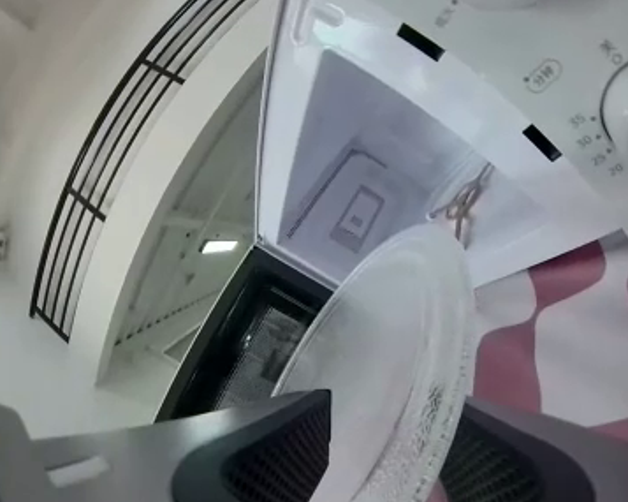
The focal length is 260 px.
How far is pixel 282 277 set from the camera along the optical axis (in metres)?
0.380

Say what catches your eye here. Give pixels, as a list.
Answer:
- control panel [558,41]
- plate [382,411]

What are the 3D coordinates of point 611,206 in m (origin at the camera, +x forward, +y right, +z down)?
(0.073, 0.130, -0.024)

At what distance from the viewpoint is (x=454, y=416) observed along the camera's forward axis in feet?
0.199

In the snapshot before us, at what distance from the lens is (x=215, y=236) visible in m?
4.175

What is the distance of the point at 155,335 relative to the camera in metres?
3.806

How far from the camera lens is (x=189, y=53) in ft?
7.986

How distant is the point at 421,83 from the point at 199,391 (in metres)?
0.409

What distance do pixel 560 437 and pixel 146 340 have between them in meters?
4.541

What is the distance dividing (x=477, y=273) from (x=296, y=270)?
9.72 inches

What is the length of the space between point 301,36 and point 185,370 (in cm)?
37.8

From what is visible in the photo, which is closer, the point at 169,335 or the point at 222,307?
the point at 222,307

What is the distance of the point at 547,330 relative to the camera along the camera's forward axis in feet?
0.448

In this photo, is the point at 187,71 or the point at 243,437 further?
the point at 187,71

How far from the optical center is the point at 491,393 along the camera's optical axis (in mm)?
155

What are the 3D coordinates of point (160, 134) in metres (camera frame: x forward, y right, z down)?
(2.347, -1.452, -1.069)

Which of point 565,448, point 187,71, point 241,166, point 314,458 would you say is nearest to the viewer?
point 565,448

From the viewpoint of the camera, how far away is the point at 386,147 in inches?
18.48
